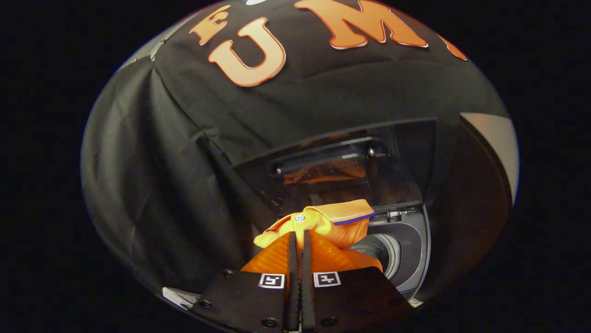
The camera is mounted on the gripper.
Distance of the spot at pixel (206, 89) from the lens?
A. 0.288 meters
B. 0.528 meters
B
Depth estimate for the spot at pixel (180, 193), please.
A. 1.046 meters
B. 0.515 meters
B
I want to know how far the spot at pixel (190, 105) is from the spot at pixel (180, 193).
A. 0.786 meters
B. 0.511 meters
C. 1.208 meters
B
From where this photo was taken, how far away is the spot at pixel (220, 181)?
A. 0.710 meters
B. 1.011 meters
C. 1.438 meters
A
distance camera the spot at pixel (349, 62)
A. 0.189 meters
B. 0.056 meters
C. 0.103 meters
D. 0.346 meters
D
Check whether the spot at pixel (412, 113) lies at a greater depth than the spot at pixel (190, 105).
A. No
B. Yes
A
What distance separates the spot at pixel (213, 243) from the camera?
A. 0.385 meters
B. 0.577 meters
B
